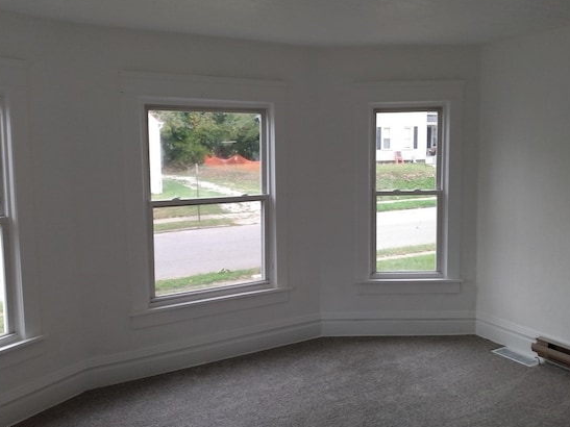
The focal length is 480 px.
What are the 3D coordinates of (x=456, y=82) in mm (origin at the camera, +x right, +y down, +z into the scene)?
(1349, -1026, 3756)

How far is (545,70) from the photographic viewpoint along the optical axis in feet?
11.0

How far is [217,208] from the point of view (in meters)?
3.66

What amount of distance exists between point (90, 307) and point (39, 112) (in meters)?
1.27

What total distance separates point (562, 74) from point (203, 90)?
2460mm

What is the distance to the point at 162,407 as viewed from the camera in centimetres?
300

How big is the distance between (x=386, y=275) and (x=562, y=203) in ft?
4.65

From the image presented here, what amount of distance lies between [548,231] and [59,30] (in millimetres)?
3512

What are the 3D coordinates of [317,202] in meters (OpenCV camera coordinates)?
(0.26, -0.09, 3.91)

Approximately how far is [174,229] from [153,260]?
10.4 inches

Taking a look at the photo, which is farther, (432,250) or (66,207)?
(432,250)

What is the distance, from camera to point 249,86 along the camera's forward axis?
3.54m

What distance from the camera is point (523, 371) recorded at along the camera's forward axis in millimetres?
3349

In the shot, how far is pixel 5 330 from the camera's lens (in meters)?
2.89

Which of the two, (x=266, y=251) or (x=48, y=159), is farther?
(x=266, y=251)

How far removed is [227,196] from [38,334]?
1.53m

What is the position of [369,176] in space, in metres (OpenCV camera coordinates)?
(0.68, -0.30, 3.90)

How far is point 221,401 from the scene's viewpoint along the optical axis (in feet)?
10.0

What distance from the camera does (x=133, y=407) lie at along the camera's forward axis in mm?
3000

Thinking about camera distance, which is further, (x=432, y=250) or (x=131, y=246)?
(x=432, y=250)

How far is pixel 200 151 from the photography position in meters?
3.55
